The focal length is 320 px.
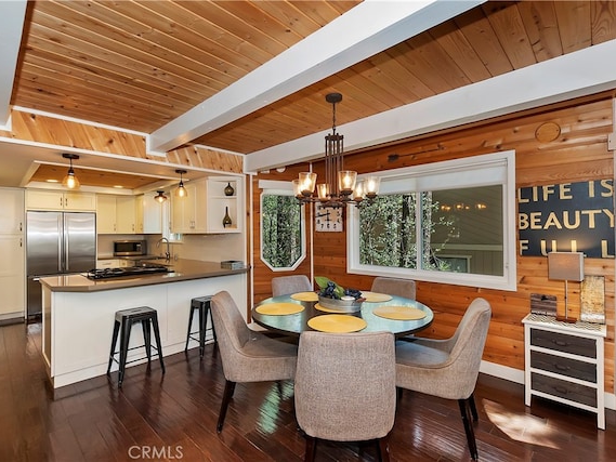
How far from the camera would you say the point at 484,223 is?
134 inches

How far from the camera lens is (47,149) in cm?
297

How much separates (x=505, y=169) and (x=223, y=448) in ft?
11.1

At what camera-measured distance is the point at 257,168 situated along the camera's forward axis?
4.39 metres

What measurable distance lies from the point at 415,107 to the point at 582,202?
160 centimetres

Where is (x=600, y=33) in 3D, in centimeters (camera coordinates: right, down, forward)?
(165, -112, 176)

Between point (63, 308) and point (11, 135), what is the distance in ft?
5.19

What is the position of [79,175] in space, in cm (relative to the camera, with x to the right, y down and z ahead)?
(-348, -84, 498)

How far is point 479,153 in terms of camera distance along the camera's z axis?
3235 mm

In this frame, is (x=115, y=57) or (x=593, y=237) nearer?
(x=115, y=57)

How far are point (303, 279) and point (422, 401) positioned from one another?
1.73 m

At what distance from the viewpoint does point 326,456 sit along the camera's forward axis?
81.1 inches

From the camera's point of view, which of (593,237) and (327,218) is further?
(327,218)

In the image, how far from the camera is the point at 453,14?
1.35 meters

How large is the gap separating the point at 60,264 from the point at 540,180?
6991 millimetres

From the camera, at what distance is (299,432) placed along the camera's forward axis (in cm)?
230

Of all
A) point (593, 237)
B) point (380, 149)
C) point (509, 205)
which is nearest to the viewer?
point (593, 237)

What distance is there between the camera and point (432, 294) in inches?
142

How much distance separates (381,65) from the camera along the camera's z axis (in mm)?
2128

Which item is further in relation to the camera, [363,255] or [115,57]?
[363,255]

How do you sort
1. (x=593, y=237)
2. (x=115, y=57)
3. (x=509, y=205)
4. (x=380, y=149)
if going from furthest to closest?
(x=380, y=149)
(x=509, y=205)
(x=593, y=237)
(x=115, y=57)

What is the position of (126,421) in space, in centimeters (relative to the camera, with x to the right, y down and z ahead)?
(-138, 144, 247)

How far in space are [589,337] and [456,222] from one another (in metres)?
1.62
